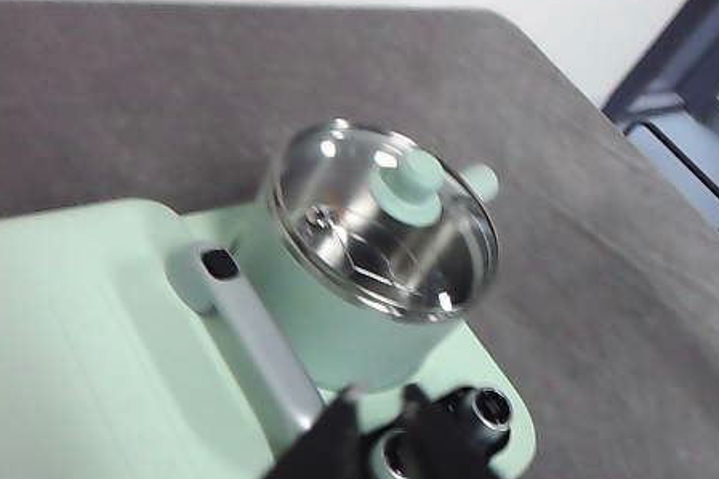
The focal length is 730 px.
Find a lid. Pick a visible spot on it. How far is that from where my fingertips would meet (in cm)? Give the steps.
Where the fingertips would meet: at (386, 409), depth ≈ 12.3 cm
Lid: at (377, 217), depth ≈ 44.2 cm
Forward = object depth - fingertip depth = 44.2 - 12.3 = 31.9 cm
Right of the fingertips ≈ -0.3 cm
Down from the fingertips ≈ -4.0 cm
Distance = √(forward² + right² + down²) = √(31.9² + (-0.3)² + (-4.0)²) = 32.2 cm
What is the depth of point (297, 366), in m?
0.37
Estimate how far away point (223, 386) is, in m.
0.39
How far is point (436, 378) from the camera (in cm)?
49.4
